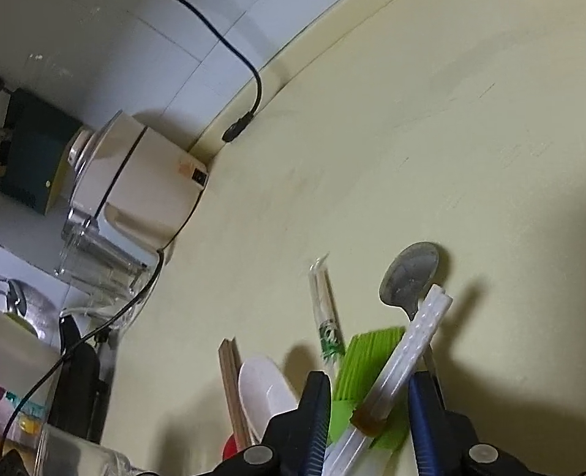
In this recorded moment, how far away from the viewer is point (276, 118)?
1.565ft

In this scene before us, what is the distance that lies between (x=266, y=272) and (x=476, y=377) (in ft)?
0.609

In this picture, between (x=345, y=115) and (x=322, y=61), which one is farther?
(x=322, y=61)

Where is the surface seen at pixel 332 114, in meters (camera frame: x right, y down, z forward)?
(0.033, -0.117, 0.343)

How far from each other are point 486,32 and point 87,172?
498 mm

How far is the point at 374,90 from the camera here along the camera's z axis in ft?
0.988

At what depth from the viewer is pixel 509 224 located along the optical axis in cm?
13.4

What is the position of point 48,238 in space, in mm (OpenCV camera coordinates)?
(-514, -18, 666)

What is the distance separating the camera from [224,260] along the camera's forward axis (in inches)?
14.28

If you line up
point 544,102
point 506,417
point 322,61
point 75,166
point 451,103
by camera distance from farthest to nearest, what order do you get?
1. point 75,166
2. point 322,61
3. point 451,103
4. point 544,102
5. point 506,417

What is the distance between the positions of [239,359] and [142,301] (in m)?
0.383

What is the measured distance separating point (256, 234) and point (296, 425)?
245mm

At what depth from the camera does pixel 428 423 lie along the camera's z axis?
84mm

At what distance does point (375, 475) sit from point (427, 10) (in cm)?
40.0

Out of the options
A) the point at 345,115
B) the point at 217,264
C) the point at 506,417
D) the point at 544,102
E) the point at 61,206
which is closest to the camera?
the point at 506,417

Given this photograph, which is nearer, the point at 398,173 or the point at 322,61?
the point at 398,173

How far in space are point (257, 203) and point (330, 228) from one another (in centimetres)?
14.4

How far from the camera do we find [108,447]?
429 millimetres

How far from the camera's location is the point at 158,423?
1.036ft

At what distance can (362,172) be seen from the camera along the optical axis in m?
0.245

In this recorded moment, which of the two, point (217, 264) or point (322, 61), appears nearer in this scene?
point (217, 264)

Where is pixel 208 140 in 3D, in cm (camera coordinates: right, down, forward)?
(-14.7, -16.6, 61.8)

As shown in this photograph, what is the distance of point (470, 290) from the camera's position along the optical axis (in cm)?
13.4
